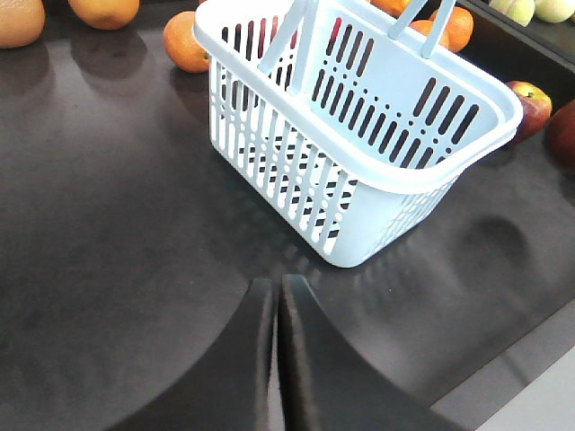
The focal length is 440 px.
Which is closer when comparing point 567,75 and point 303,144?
point 303,144

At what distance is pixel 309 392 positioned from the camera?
0.07 metres

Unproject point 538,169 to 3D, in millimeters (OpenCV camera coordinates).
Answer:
(362, -39, 611)

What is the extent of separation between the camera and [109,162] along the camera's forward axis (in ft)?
1.62

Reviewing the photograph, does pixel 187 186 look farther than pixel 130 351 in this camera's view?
Yes

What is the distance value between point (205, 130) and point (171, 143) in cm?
4.8

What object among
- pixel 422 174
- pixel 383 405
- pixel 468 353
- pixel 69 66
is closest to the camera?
pixel 383 405

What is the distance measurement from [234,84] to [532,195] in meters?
0.40

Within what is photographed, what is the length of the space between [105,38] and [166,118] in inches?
8.02

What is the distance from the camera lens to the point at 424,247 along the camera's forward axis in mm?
481

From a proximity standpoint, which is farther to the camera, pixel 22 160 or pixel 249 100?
pixel 22 160

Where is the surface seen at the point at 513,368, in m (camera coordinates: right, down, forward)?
(0.211, 0.150, 0.394)

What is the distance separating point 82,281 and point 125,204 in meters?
0.10

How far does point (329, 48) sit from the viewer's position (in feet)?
2.11

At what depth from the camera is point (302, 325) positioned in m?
0.09

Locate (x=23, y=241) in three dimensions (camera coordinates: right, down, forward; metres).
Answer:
(-0.227, 0.040, 0.410)

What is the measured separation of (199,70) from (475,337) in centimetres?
47.1

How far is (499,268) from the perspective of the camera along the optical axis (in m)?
0.48

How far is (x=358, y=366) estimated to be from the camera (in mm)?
76

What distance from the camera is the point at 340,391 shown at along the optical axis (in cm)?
6.7

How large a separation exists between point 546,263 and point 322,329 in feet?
1.64

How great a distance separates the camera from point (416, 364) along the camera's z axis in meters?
0.39

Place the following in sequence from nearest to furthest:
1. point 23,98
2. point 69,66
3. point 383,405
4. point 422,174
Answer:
point 383,405
point 422,174
point 23,98
point 69,66
